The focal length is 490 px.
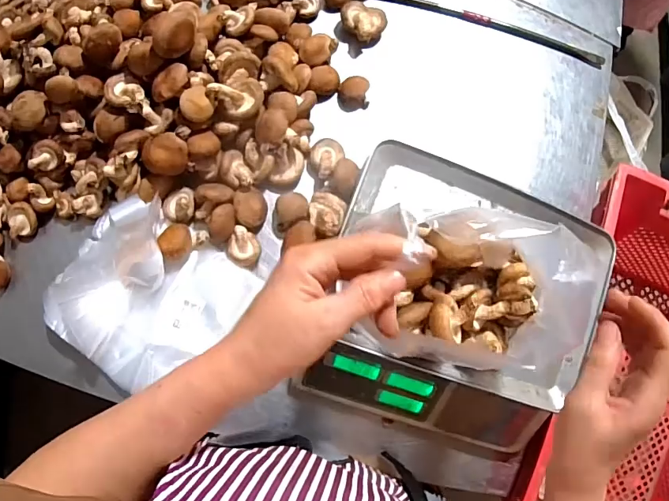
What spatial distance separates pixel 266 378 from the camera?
0.956ft

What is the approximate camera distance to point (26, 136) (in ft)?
1.996

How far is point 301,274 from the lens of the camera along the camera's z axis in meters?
0.298

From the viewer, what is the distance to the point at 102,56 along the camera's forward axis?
22.45 inches

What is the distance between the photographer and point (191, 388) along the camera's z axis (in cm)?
29.6

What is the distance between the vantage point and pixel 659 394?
0.246m

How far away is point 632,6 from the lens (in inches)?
47.02

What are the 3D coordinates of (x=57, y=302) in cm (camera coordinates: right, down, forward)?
(-37.0, 5.3, 56.8)

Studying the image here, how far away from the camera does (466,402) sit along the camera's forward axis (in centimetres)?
56.7

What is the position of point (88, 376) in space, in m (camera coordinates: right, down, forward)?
(-0.341, 0.157, 0.588)

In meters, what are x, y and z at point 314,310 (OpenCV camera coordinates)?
(-0.012, 0.036, 0.291)

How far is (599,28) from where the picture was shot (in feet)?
2.373
